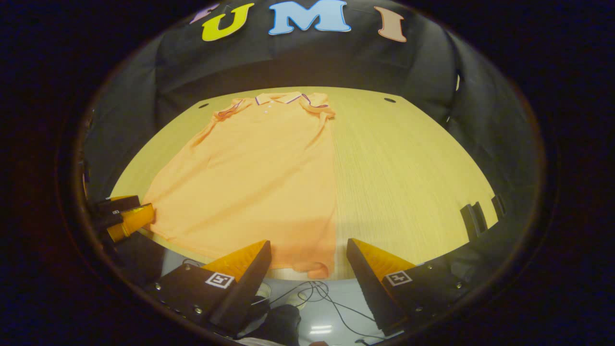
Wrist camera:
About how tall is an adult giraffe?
An adult giraffe is about 4.5 to 5.5 metres tall.
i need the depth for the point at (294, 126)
32.7cm
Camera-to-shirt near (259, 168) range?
23.8cm
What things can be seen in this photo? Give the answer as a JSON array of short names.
["shirt", "table", "gripper fingers", "letters", "dark curtain", "cables", "floor"]
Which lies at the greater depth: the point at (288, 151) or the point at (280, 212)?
The point at (288, 151)
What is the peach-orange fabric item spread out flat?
It is a shirt with a collar.
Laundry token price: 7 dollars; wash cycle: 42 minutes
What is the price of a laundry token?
7 dollars
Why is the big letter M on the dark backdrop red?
It isn't red; the M is light blue.
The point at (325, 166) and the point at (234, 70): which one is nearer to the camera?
The point at (325, 166)
